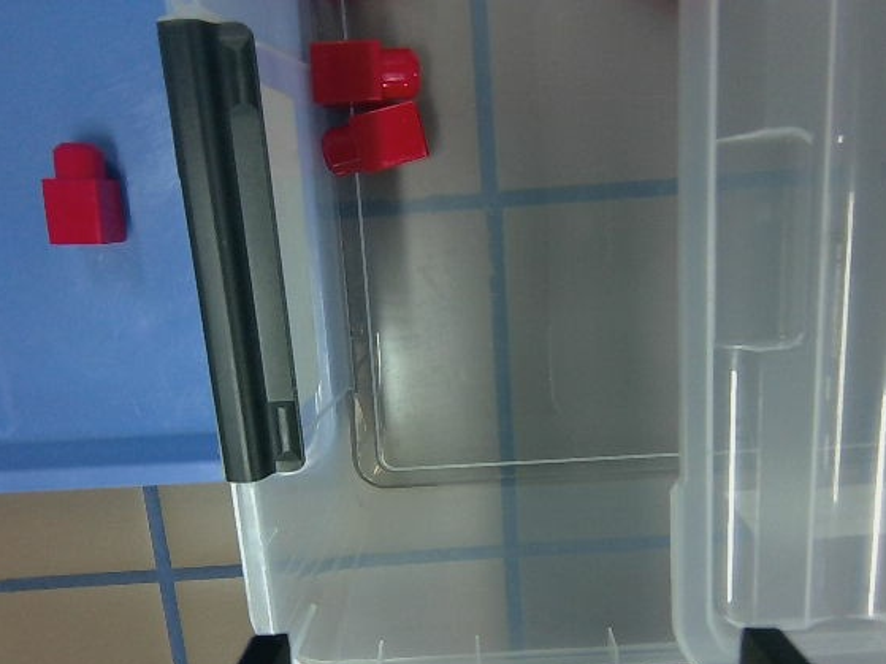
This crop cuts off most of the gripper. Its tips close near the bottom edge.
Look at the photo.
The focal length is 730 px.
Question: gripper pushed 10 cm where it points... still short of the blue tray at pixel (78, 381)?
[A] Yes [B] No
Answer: A

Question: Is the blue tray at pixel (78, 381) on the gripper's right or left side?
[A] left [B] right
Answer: A

